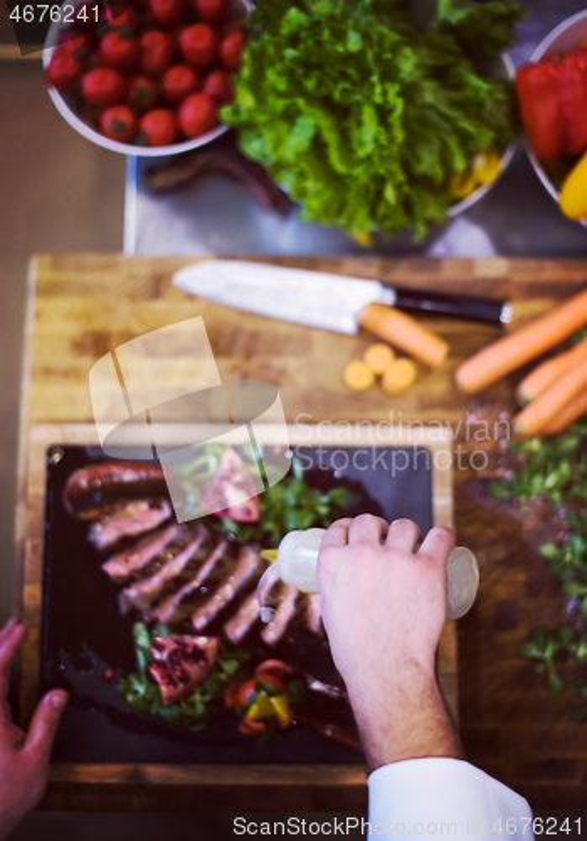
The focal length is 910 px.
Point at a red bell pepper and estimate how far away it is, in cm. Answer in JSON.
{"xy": [542, 108], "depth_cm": 76.2}
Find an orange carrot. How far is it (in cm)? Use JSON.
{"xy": [404, 333], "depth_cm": 81.5}
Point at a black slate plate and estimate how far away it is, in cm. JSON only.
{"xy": [108, 631], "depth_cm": 79.8}
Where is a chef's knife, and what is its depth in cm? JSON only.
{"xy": [332, 301], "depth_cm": 81.7}
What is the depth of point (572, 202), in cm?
78.6
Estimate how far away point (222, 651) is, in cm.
79.1
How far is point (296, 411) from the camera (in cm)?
82.8
